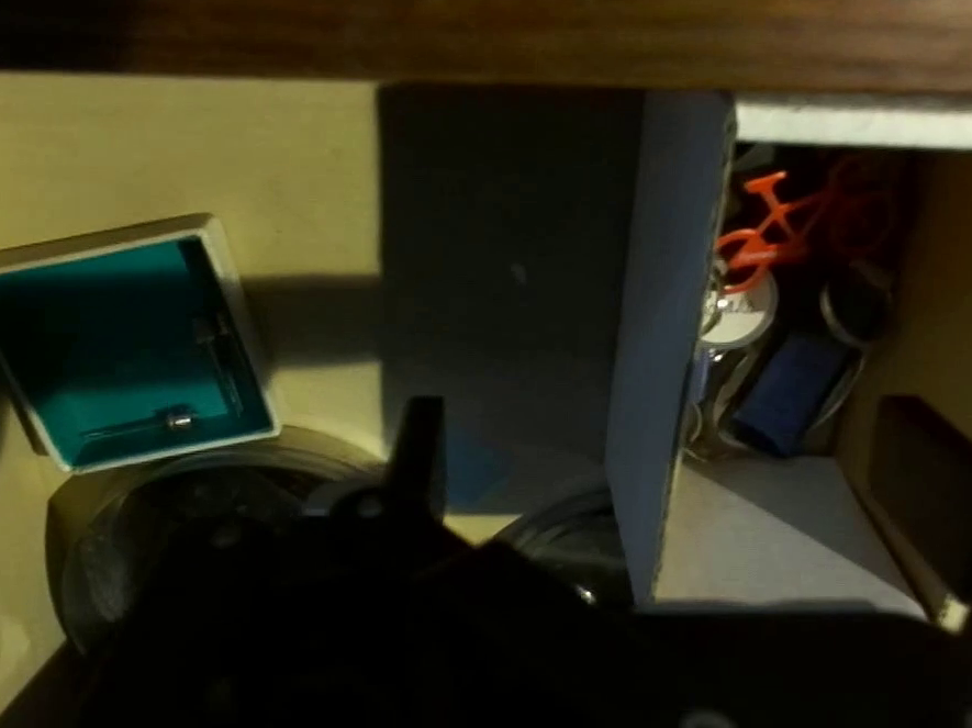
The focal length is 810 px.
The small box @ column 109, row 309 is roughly 74 millimetres across.
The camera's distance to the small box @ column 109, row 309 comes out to 241 millimetres.
